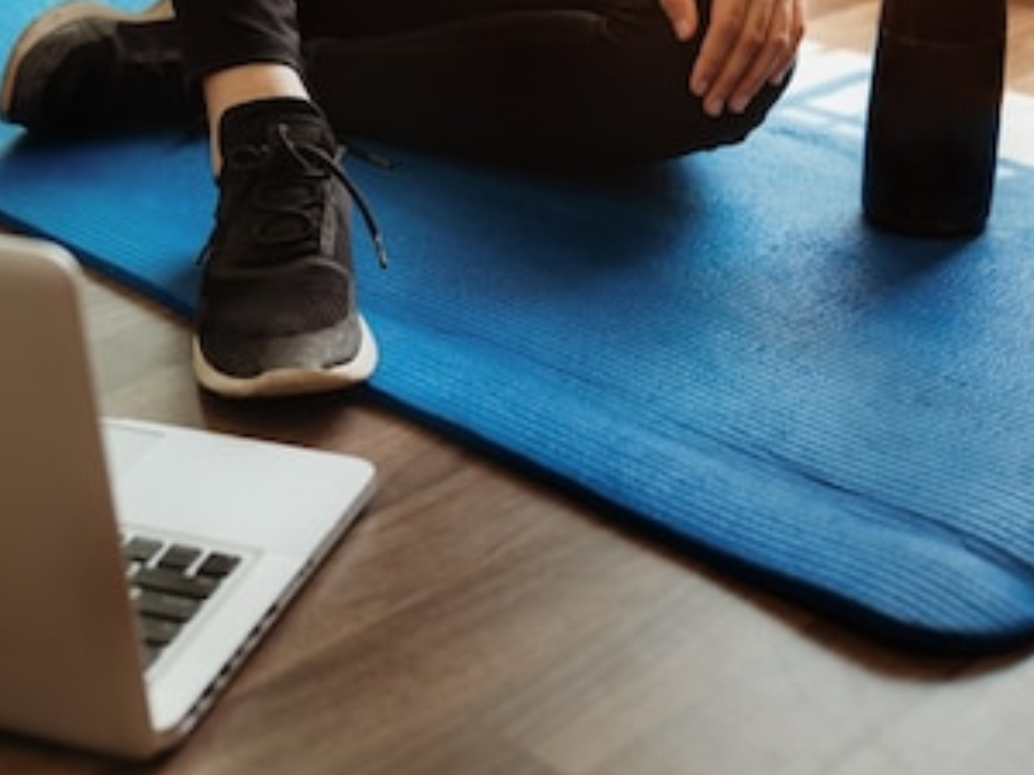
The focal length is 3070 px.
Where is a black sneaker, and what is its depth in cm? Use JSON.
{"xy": [280, 260], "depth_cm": 161.0}
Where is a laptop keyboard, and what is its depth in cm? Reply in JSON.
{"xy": [170, 587], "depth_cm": 140.2}
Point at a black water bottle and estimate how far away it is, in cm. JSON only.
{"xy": [942, 39], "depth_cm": 171.7}
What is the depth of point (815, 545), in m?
1.430
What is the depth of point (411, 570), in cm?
144.2
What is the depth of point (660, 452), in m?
1.509
